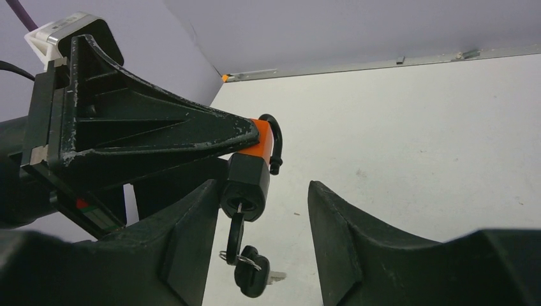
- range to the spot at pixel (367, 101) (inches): 21.9
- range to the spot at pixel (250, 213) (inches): 5.5
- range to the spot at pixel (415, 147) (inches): 17.8
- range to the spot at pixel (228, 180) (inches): 5.0
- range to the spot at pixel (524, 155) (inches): 14.7
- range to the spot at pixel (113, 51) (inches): 8.4
